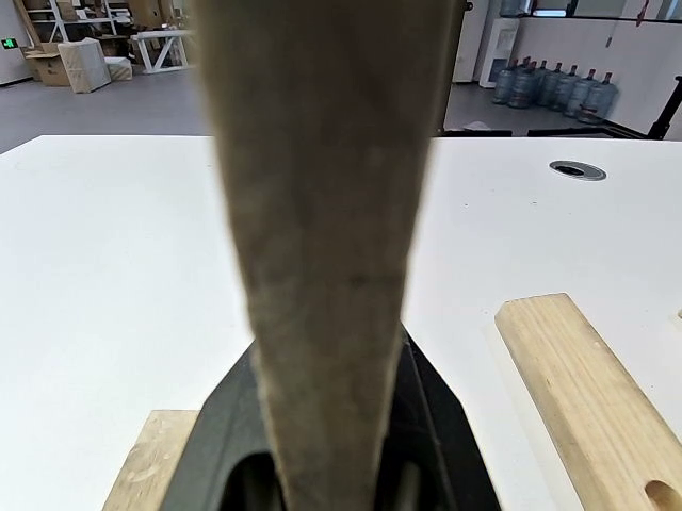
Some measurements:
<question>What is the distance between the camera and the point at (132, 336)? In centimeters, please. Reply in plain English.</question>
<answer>Looking through the camera, the point at (132, 336) is about 18.4 centimeters away.</answer>
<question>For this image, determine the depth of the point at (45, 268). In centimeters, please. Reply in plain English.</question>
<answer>The point at (45, 268) sits 23.0 centimeters from the camera.</answer>
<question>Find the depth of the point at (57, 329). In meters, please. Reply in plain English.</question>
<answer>From the viewpoint of this photo, the point at (57, 329) is 0.188 meters away.</answer>
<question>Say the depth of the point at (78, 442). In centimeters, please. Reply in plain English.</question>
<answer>Measured from the camera, the point at (78, 442) is 13.8 centimeters away.</answer>
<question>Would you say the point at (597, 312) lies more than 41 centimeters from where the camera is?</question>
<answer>No</answer>
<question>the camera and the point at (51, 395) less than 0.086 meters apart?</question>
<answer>No</answer>
